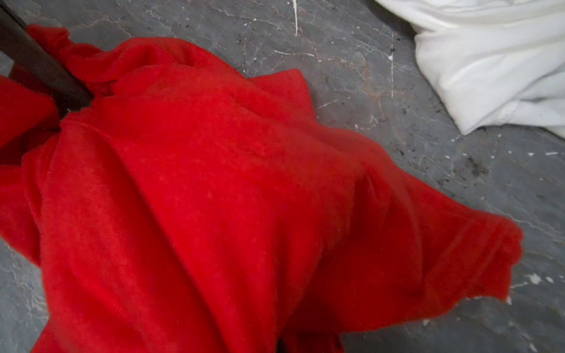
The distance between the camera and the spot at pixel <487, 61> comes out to 19.4 cm.
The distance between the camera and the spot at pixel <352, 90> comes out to 21.6 cm.
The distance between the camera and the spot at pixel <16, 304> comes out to 14.7 cm.
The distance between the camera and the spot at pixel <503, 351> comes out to 16.9 cm.
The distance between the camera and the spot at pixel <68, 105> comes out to 12.7 cm.
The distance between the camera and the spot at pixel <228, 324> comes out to 6.7 cm.
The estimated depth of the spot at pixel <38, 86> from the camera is 11.6 cm.
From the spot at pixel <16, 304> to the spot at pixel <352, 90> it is 25.0 cm.
